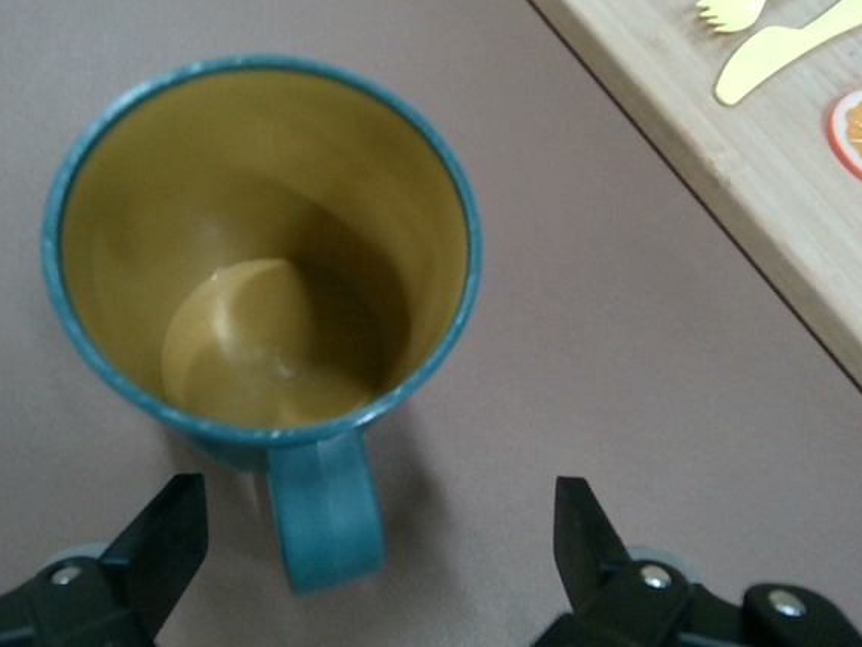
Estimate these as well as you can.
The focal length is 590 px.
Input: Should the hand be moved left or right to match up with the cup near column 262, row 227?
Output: The answer is left.
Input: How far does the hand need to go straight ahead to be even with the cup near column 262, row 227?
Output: Approx. 24 millimeters.
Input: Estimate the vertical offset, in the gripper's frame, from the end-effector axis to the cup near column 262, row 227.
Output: You'd move 79 millimeters up.
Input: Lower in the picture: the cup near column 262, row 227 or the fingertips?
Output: The fingertips are lower in the picture.
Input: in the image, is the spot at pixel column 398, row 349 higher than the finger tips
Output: Yes.
